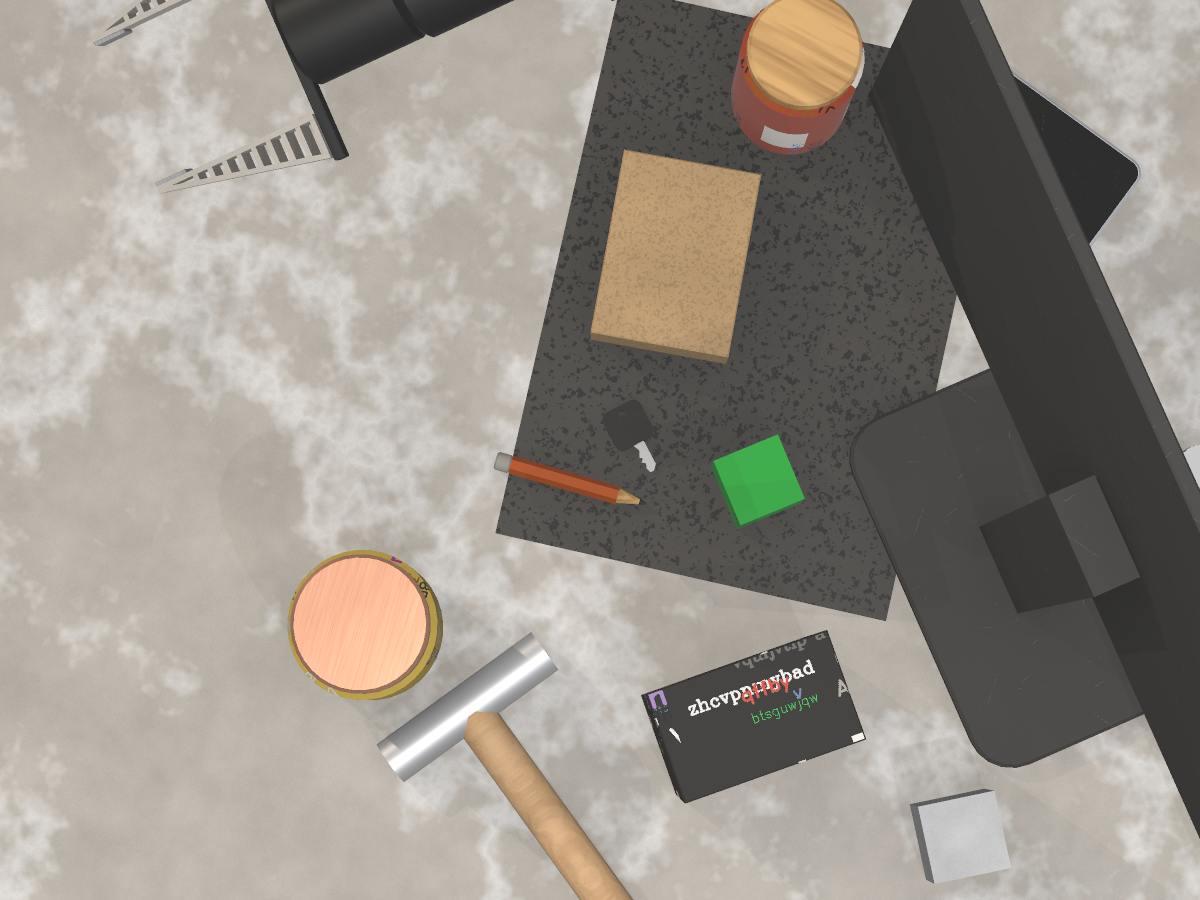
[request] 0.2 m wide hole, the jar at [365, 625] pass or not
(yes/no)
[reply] Yes.
